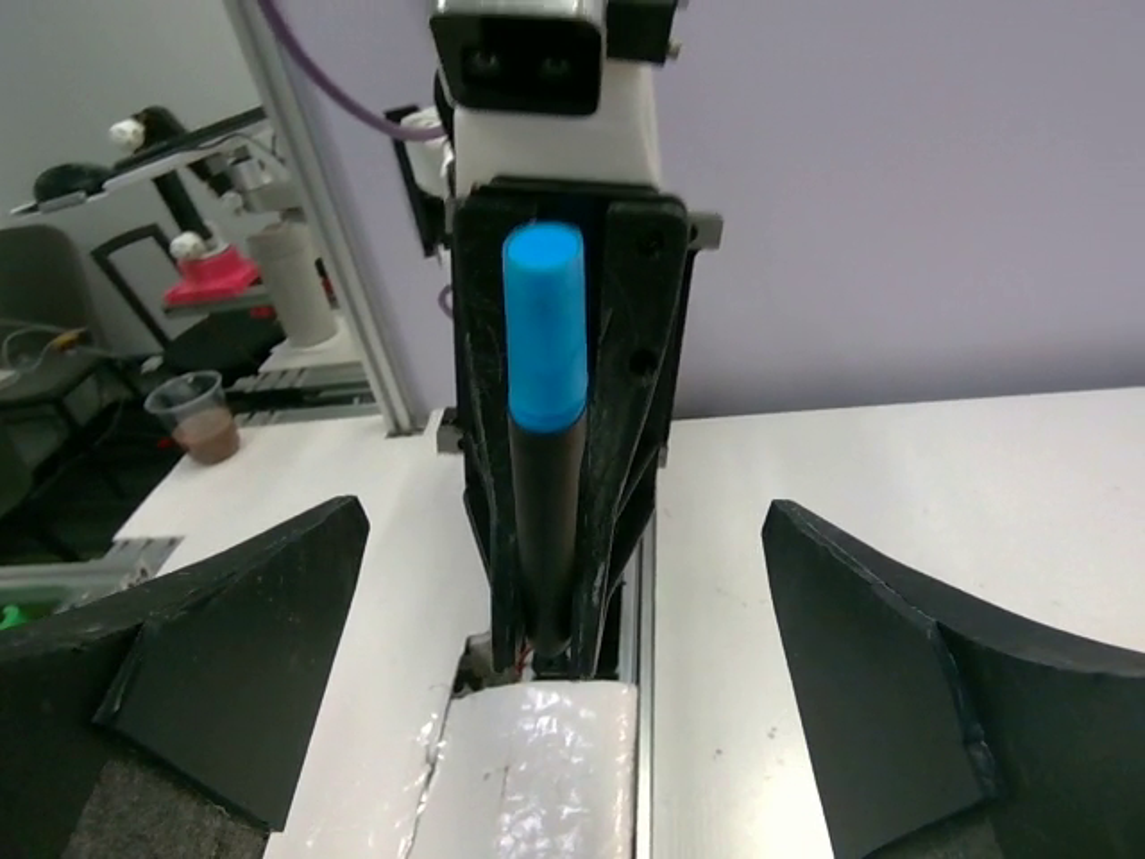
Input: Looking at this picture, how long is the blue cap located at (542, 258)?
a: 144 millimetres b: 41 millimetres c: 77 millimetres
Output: b
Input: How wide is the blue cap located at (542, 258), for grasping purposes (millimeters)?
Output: 15 millimetres.
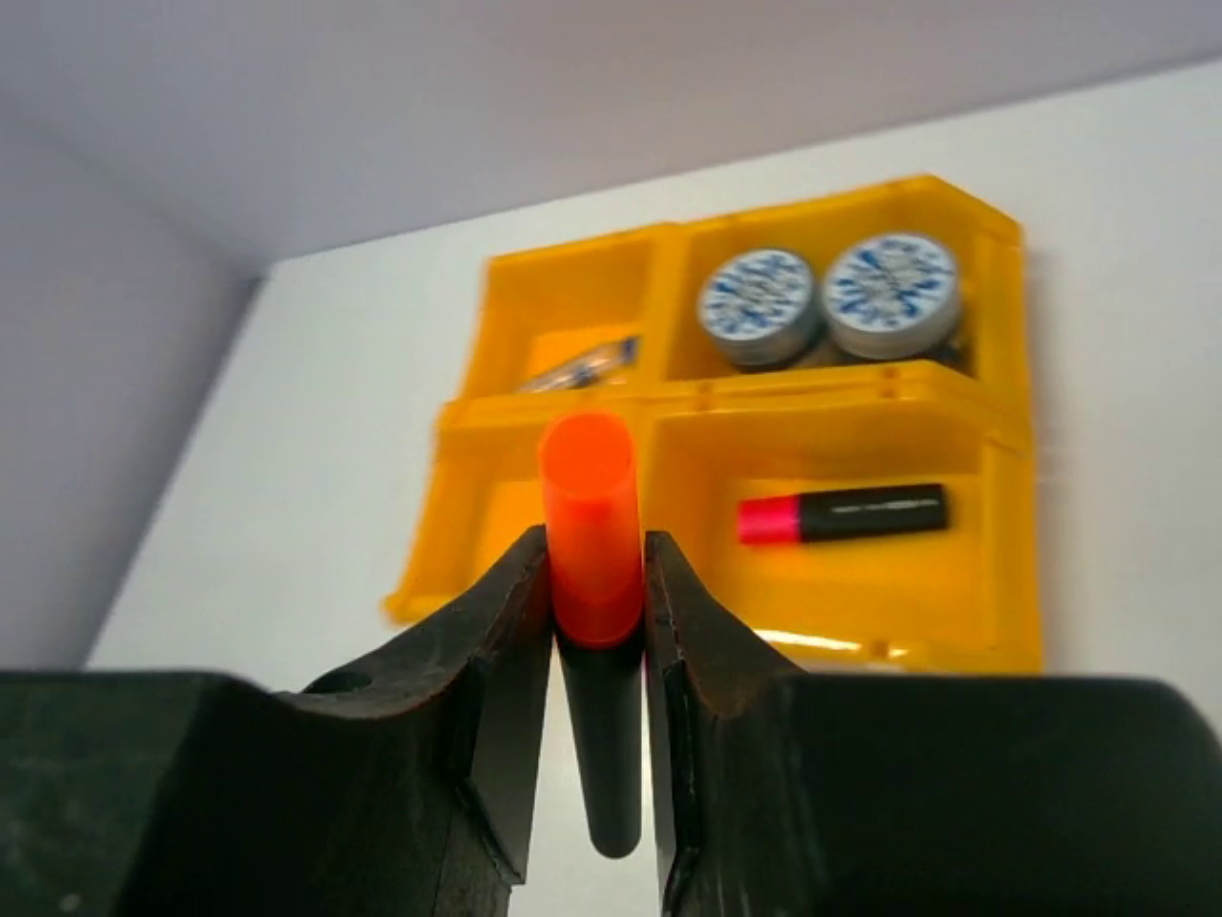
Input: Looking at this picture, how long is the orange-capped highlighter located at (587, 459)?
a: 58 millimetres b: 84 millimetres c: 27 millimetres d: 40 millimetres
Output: d
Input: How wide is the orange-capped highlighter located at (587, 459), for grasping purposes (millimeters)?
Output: 15 millimetres.
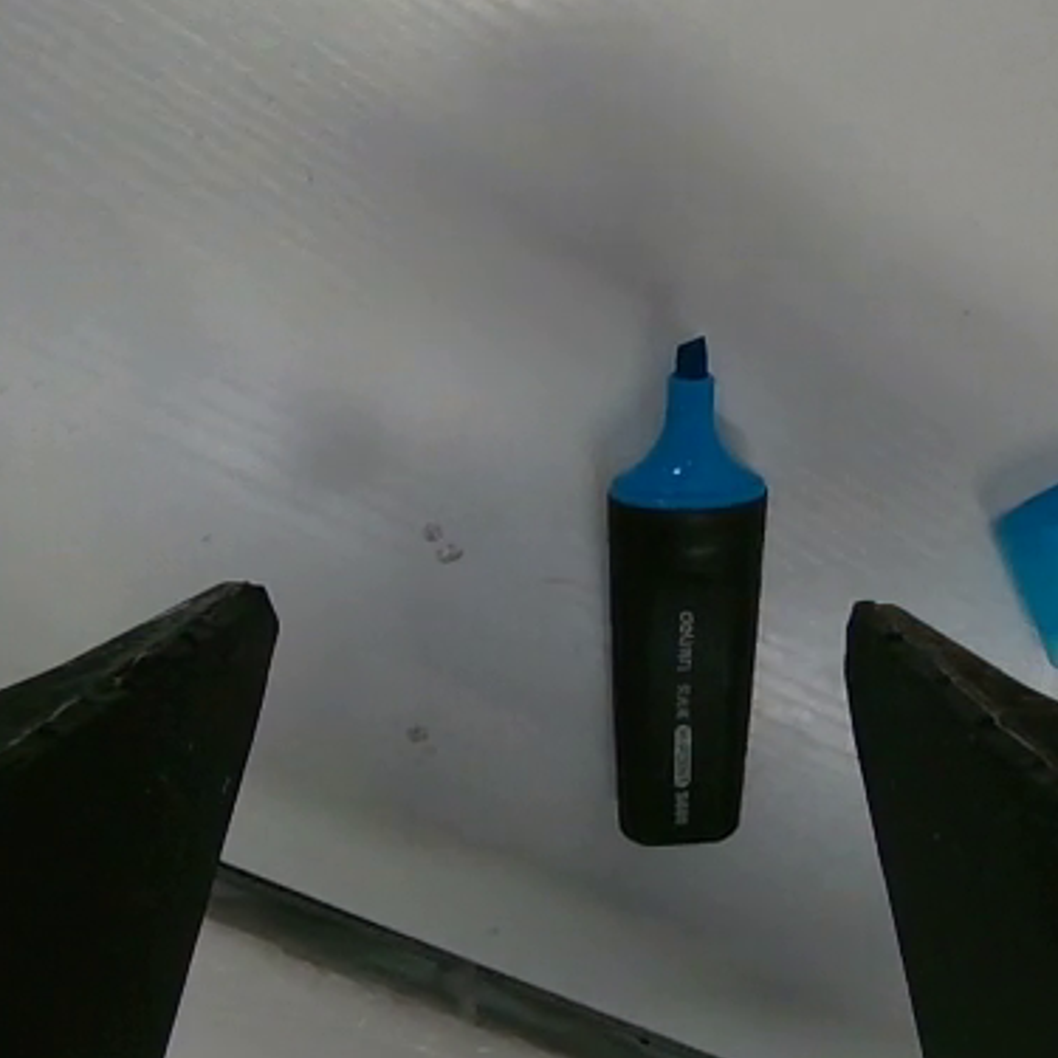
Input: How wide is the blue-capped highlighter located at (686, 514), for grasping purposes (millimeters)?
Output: 26 millimetres.
